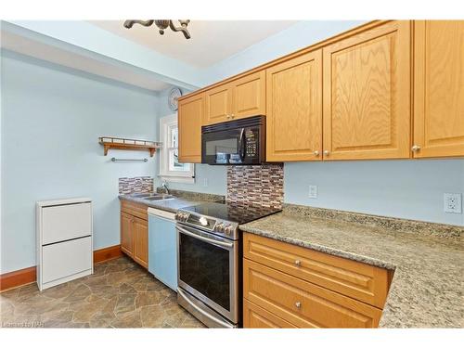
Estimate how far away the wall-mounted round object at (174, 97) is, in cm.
327.5
